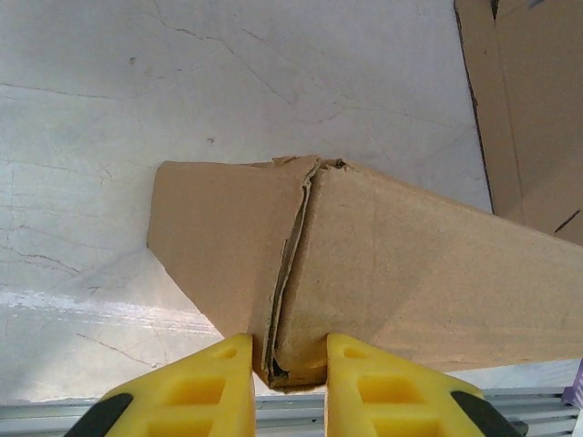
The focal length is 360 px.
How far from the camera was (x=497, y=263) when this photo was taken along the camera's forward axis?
13.3 cm

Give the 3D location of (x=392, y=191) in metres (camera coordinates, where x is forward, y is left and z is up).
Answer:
(0.099, -0.029, 0.008)

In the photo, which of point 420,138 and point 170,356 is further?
point 420,138

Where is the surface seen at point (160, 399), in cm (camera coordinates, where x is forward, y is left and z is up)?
(6.2, 2.2, -3.1)

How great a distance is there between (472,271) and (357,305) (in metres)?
0.054

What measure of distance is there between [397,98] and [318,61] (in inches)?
3.22

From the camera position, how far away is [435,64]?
0.307 meters

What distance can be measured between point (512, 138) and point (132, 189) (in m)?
0.383

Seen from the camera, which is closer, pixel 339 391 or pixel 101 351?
pixel 339 391

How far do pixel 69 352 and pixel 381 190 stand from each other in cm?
20.7

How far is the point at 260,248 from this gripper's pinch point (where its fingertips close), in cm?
2.9

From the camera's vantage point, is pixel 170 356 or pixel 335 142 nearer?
pixel 170 356

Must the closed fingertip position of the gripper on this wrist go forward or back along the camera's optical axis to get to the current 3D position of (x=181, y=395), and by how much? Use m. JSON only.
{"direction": "back", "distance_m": 0.022}

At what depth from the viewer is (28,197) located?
18.3 cm

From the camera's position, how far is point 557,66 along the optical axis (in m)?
0.400

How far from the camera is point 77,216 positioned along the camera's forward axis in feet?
0.643

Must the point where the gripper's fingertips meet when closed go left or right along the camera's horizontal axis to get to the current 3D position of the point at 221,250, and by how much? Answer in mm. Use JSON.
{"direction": "left", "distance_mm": 22}

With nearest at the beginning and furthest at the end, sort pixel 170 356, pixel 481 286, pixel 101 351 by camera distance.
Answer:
pixel 481 286 < pixel 101 351 < pixel 170 356

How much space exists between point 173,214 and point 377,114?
191mm

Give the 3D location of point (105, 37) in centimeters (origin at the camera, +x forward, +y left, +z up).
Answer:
(18.7, 9.5, 9.6)

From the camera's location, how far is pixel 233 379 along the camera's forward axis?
0.068m

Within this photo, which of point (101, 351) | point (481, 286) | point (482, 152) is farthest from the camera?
point (482, 152)

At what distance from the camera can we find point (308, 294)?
87 mm

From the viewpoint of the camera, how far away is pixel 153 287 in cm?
22.4

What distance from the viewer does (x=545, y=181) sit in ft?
1.410

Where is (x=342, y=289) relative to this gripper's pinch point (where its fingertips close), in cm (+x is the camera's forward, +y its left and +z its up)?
(0.0, -1.4, 1.7)

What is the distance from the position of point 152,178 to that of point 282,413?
0.220m
